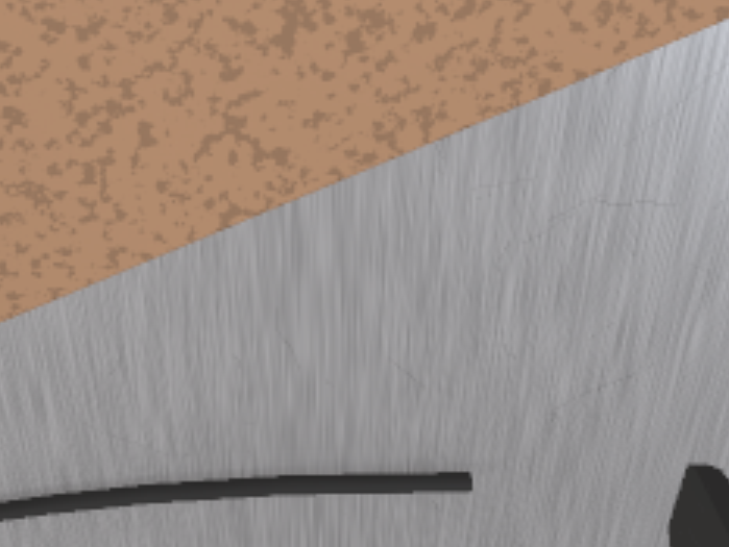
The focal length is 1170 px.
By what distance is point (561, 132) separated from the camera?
0.290 m

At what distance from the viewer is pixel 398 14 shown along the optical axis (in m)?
0.156

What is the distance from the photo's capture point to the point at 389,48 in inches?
6.26

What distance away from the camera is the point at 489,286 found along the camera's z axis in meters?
0.318

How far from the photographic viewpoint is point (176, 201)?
0.562 feet

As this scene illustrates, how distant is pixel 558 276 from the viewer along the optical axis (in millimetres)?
318
